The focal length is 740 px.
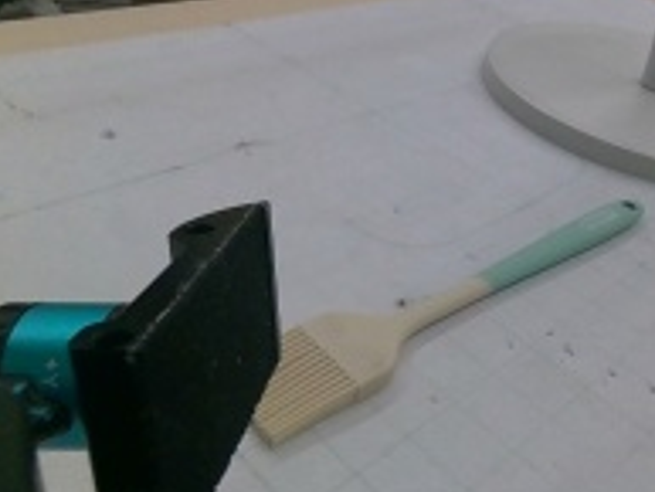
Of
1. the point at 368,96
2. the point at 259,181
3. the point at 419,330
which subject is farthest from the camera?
the point at 368,96

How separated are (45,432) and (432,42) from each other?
0.426m

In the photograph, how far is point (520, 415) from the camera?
0.216 meters

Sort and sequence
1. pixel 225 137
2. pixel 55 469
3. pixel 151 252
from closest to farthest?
pixel 55 469 → pixel 151 252 → pixel 225 137

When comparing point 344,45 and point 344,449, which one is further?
point 344,45

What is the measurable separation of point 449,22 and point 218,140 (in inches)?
9.49

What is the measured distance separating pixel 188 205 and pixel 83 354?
0.733ft

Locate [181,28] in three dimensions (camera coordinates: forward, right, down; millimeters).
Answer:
(432, -80, -123)

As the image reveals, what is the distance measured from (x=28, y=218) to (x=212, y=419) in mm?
213

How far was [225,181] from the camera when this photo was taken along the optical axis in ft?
1.009

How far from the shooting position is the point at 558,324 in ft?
0.827

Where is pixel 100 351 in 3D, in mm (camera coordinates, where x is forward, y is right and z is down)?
(71, -20, 9)

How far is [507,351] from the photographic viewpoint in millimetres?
239

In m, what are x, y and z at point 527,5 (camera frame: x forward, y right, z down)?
(0.559, 0.158, -0.191)

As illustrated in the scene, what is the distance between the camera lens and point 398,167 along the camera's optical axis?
330 mm

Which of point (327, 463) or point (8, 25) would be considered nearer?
point (327, 463)

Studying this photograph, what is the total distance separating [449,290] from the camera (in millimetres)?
259

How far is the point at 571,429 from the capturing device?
0.700ft

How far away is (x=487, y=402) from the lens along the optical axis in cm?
22.1

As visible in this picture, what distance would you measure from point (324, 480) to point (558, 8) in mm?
484

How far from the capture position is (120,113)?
0.346 meters

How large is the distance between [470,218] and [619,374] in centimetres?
9.6
